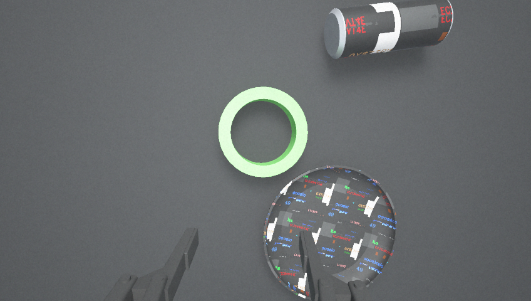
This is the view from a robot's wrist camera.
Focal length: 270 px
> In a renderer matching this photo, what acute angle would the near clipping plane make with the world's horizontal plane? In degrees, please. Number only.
9
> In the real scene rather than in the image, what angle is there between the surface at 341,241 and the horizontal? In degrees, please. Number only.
0
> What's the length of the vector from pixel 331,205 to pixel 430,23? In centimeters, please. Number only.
23.6
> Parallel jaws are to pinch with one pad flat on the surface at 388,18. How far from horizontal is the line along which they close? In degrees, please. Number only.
85
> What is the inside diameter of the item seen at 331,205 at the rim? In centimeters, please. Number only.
16.8
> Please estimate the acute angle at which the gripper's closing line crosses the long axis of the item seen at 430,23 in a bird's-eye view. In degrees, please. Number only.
11
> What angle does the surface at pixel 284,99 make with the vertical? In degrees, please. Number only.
90
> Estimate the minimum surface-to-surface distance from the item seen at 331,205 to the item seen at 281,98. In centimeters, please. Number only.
1.5
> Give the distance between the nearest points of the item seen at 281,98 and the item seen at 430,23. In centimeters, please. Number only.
6.8
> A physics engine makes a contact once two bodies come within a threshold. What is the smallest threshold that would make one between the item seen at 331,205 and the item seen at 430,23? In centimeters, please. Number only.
12.5
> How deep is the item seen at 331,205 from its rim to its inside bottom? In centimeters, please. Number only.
1.7
